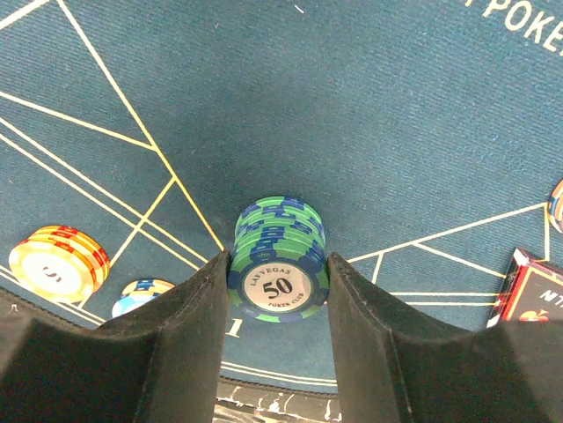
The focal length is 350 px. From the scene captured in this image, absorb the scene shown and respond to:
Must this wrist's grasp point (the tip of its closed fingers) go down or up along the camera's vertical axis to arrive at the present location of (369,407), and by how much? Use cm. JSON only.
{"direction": "down", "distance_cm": 2.4}

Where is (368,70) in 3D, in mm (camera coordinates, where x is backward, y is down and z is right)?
(-121, -51, 30)

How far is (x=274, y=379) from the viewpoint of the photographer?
22.7 cm

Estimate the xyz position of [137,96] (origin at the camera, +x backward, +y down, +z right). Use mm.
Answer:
(-128, -44, -54)

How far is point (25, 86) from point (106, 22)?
0.04 metres

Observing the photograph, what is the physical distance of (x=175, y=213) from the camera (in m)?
0.16

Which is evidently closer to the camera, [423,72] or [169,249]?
[423,72]

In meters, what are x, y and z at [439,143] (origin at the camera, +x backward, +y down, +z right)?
(-0.134, -0.028, 0.062)

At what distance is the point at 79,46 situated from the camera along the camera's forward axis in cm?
11.9

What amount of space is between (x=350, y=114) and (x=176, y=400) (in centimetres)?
10.7

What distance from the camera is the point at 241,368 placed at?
0.22m

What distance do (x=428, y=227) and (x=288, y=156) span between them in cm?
7.2

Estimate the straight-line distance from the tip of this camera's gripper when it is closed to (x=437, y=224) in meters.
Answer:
0.07

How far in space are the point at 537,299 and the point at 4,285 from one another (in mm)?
280

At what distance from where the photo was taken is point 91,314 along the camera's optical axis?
198 mm

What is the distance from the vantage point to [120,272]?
17.8 centimetres

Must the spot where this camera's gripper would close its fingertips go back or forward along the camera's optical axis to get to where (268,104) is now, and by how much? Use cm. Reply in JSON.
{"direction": "back", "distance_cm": 2.1}

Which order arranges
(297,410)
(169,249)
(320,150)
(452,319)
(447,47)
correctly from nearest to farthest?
1. (447,47)
2. (320,150)
3. (169,249)
4. (452,319)
5. (297,410)

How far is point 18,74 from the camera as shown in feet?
0.41

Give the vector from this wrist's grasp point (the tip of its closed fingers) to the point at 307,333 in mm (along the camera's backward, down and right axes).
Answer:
(-51, 49, 16)

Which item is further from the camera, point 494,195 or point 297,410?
point 297,410

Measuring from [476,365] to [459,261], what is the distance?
140 mm

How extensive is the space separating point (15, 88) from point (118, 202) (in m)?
0.06

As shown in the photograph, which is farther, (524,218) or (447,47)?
(524,218)

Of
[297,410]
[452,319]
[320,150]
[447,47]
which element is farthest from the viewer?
[297,410]

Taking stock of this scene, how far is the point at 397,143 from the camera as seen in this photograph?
13.5 cm

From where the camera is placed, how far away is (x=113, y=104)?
130 mm
